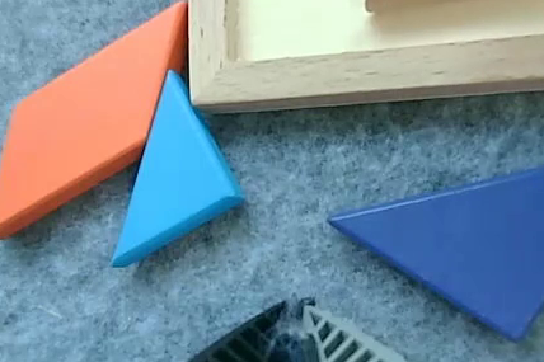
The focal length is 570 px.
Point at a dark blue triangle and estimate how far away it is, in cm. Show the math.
Location: (492, 244)
Opposite edges: (483, 182), (520, 338)
Span in the image = sqrt((520 - 483)^2 + (338 - 182)^2) = 160 px
Actual span ≈ 3.3 cm
Depth = focal length * actual span / span in the image = 570 * 3.3 / 160 = 11.8 cm
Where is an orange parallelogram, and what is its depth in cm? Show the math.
Location: (80, 128)
Opposite edges: (57, 78), (116, 171)
Span in the image = sqrt((116 - 57)^2 + (171 - 78)^2) = 110 px
Actual span ≈ 2.7 cm
Depth = focal length * actual span / span in the image = 570 * 2.7 / 110 = 14.0 cm
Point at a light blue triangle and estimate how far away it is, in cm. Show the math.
Location: (187, 186)
Opposite edges: (140, 168), (243, 197)
Span in the image = sqrt((243 - 140)^2 + (197 - 168)^2) = 107 px
Actual span ≈ 2.5 cm
Depth = focal length * actual span / span in the image = 570 * 2.5 / 107 = 13.3 cm
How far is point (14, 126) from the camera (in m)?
0.140
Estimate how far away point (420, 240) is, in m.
0.122
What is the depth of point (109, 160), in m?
0.135
